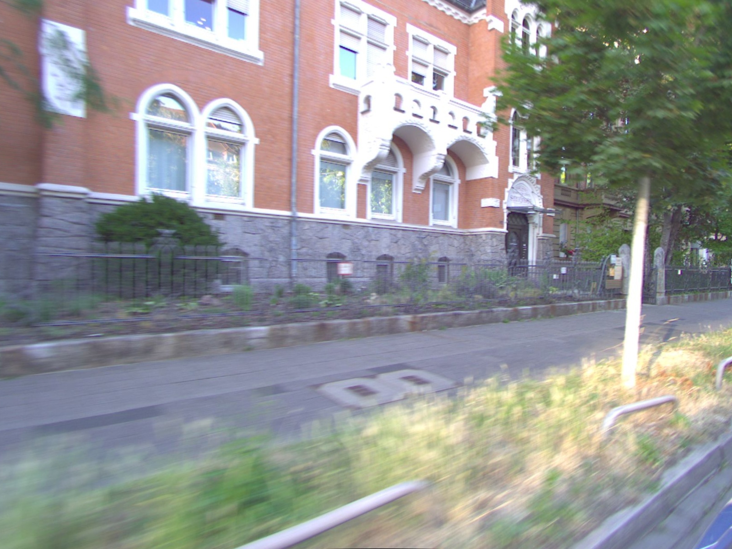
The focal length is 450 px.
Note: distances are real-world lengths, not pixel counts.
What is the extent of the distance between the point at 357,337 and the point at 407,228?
30.4ft

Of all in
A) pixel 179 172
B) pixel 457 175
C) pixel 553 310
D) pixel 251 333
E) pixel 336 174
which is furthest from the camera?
pixel 457 175

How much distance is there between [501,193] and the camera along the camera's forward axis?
17.3 meters

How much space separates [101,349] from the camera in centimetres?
535

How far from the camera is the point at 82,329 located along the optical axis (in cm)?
588

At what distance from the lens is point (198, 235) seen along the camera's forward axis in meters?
9.36

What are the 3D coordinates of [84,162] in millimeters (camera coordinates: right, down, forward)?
(-6206, -2400, 10305)

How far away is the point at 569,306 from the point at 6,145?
13.2m

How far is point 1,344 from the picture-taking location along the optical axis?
4857 mm

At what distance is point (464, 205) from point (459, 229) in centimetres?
101

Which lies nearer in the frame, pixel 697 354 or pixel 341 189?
pixel 697 354

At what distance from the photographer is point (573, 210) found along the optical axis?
22.9 m

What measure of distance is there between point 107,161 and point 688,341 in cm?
1250

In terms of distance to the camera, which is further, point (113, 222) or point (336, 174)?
point (336, 174)

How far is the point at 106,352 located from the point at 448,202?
14518 millimetres

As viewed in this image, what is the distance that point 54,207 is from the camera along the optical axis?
31.0ft

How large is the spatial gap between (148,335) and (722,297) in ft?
74.0

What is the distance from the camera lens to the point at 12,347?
16.0ft

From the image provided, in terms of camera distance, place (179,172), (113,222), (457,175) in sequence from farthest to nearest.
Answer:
(457,175) > (179,172) > (113,222)

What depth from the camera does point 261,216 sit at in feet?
42.0

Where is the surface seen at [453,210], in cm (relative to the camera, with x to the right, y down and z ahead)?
(347, -241, 1766)

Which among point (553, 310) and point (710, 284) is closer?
point (553, 310)

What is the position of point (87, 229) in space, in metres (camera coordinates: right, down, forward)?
(-5.84, -0.92, 9.79)
